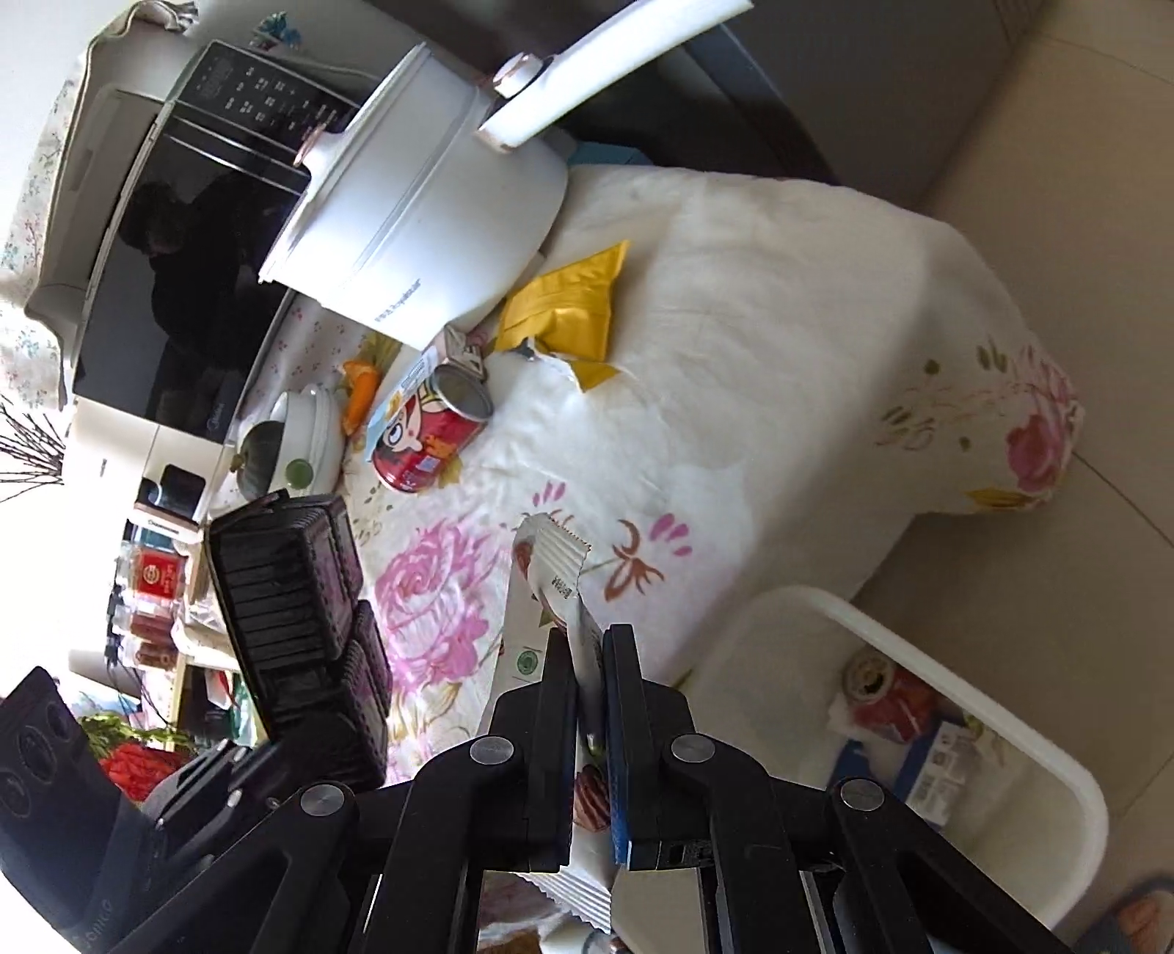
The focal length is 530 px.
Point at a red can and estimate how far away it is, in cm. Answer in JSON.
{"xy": [450, 409], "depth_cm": 32.3}
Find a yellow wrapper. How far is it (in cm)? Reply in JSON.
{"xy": [564, 310], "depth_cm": 29.5}
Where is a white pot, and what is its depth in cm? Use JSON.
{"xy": [413, 227], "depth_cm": 30.7}
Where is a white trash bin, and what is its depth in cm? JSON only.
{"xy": [735, 697], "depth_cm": 26.7}
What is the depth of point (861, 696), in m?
0.339
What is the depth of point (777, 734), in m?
0.344
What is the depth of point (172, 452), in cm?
58.0
